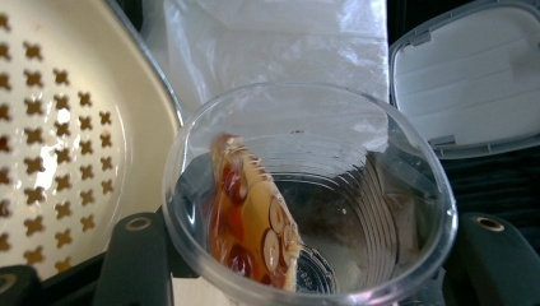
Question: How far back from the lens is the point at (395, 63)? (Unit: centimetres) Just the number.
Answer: 37.6

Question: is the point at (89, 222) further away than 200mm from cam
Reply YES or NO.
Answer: NO.

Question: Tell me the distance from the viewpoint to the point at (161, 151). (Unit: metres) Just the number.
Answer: 0.147

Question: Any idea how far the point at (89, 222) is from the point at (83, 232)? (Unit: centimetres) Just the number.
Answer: 0.5

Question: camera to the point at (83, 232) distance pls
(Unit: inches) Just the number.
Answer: 4.8

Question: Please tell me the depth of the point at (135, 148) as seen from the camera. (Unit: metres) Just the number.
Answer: 0.146

